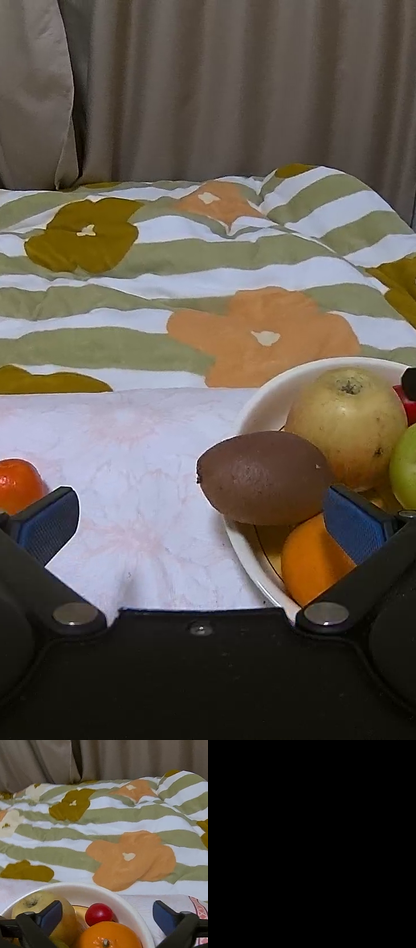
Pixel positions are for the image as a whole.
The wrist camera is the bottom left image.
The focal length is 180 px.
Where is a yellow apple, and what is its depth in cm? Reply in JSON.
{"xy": [36, 905], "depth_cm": 15.7}
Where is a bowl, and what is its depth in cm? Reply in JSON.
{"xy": [135, 912], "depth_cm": 17.6}
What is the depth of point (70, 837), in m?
0.672
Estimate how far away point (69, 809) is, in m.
0.816
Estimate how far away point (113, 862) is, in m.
0.535
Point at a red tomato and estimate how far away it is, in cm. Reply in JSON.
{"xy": [99, 914], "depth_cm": 17.9}
